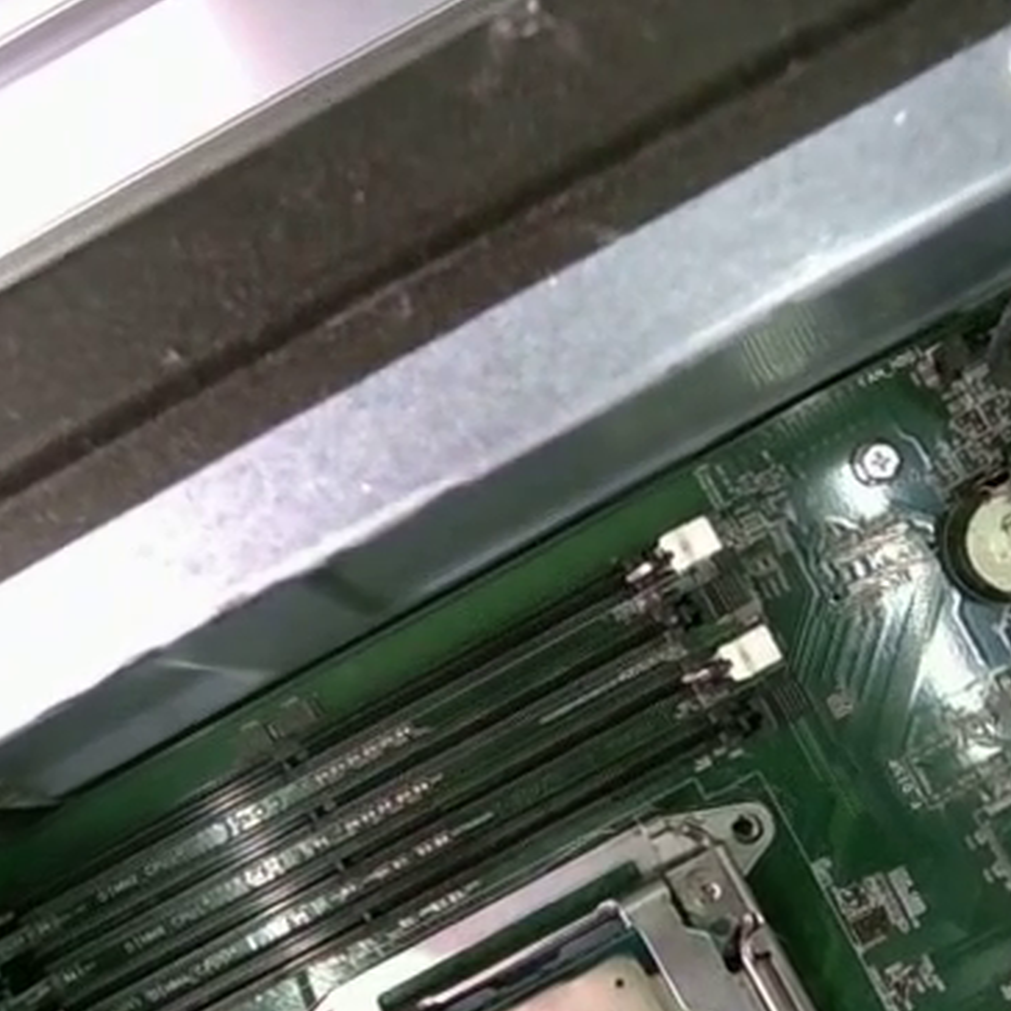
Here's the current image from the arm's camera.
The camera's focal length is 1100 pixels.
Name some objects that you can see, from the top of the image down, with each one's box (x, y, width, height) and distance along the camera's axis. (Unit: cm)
- silver screw: [853, 442, 50, 44], 19.9 cm
- black RAM slot: [6, 633, 680, 350], 19.9 cm

